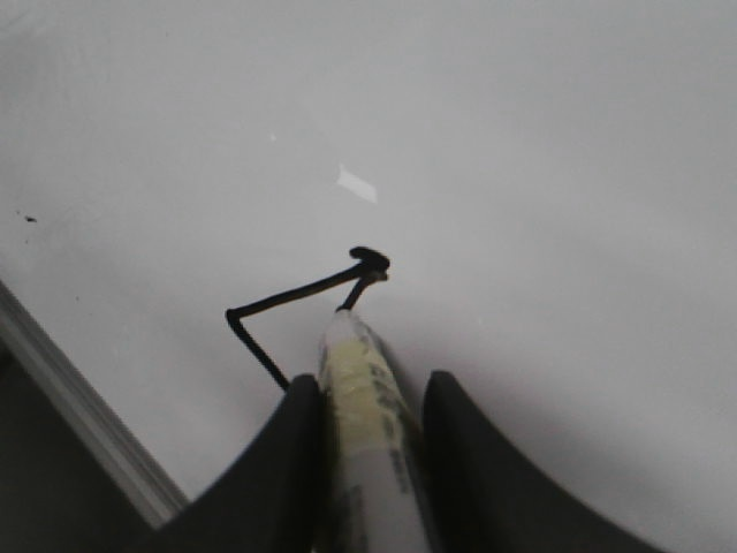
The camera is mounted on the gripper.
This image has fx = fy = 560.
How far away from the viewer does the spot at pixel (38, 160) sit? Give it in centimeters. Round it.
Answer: about 23 centimeters
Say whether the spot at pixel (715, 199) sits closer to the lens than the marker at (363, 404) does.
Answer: nope
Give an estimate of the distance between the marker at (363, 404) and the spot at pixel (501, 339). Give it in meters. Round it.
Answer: about 0.08 meters
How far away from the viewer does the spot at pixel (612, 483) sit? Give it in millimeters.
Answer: about 143 millimeters
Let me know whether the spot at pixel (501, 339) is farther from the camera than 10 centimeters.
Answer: yep
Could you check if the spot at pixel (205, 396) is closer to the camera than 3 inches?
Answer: nope
